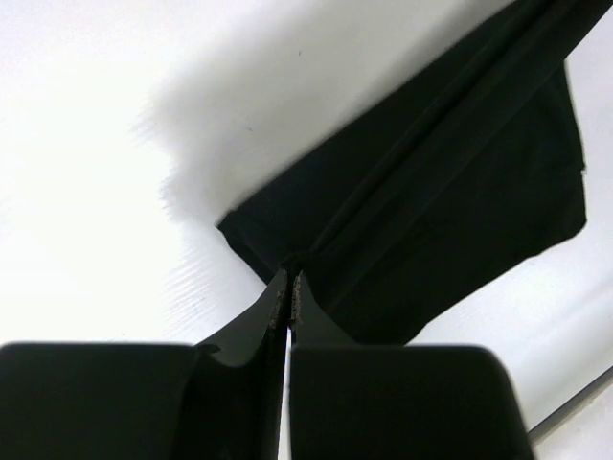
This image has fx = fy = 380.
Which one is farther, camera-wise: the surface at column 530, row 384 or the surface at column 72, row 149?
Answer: The surface at column 530, row 384
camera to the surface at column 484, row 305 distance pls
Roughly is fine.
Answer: 353 millimetres
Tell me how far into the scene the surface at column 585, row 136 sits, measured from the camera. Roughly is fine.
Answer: 349 millimetres
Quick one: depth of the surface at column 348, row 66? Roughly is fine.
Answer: 279 millimetres
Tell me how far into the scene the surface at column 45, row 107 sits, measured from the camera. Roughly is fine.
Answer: 236 millimetres
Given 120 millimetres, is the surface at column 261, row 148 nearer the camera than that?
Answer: No
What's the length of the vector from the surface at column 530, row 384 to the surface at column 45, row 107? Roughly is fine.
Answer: 489 millimetres
